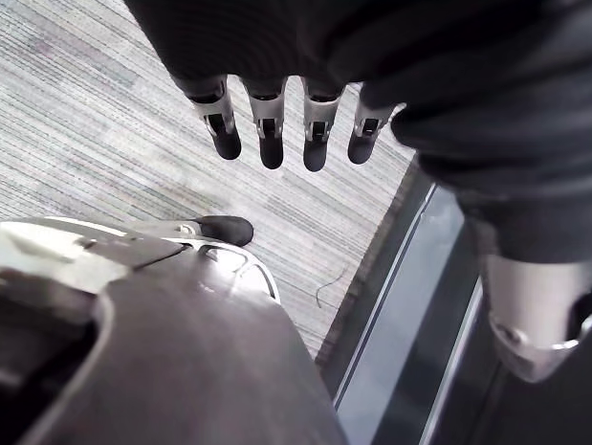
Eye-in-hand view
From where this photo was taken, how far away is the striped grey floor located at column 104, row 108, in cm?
It's roughly 52.7 centimetres from the lens.
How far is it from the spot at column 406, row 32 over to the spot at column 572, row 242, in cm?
Roughly 5.5 centimetres in a straight line.
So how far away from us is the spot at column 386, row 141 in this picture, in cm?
Depth: 67.9 centimetres.
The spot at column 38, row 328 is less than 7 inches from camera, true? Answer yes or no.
Yes.
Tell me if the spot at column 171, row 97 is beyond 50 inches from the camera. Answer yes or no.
No.
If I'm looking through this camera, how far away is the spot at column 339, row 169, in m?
The camera is 0.647 metres from the spot at column 339, row 169.
